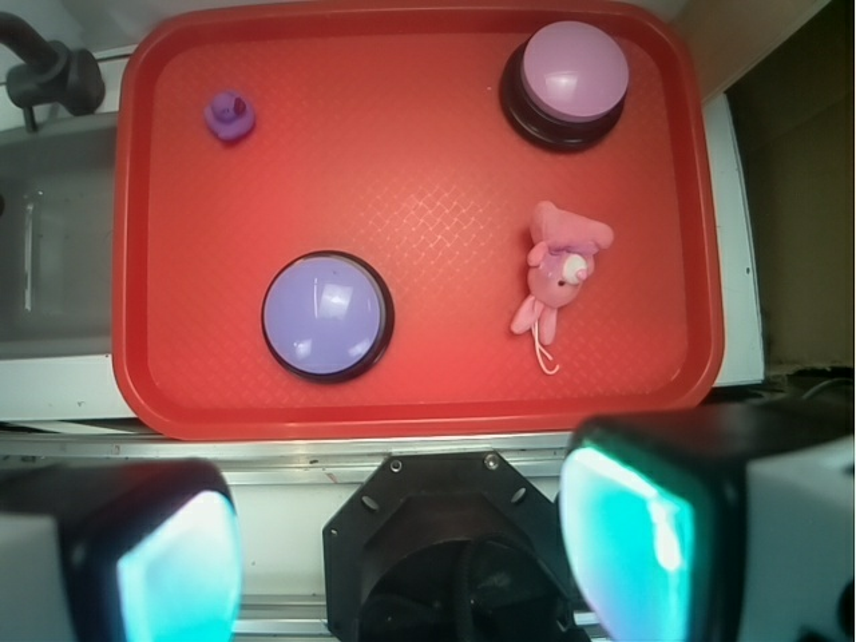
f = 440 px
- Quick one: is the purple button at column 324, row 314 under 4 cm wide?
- No.
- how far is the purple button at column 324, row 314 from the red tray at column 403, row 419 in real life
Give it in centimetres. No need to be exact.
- Approximately 8 cm.
